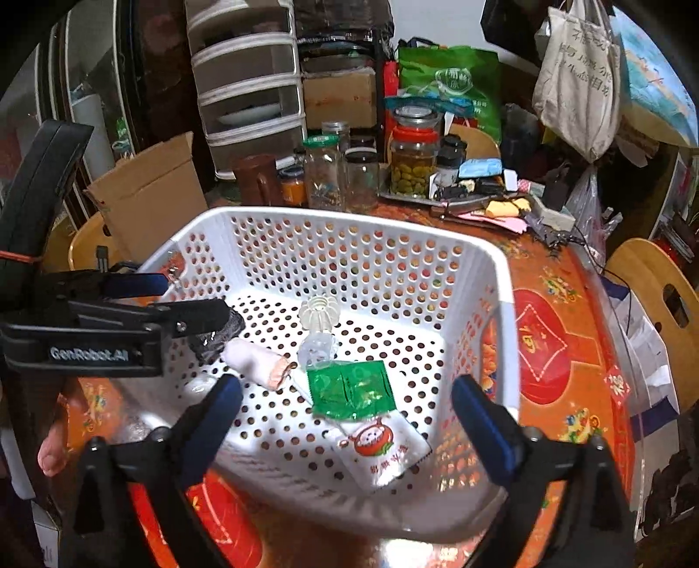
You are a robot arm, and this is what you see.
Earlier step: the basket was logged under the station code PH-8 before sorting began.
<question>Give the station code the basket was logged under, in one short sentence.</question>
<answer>The basket was logged under station code PH-8.</answer>
<question>Find the distance between the pink rolled cloth @ (258, 362) and the camera. A rough figure will do.</question>
<answer>roughly 24 centimeters</answer>
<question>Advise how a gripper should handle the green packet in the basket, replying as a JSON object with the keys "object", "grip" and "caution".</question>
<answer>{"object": "green packet", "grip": "pinch it lightly by an edge and lift it straight up", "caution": "avoid squeezing hard, as the packaging could crumple or tear"}</answer>
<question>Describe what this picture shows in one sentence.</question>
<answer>A white perforated basket holding a few small items, including a green packet and a white packet with a cartoon print, sits on a cluttered table with a patterned orange-red covering, with jars and drawers behind it.</answer>
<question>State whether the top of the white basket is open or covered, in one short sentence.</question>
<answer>The top of the white basket is open.</answer>
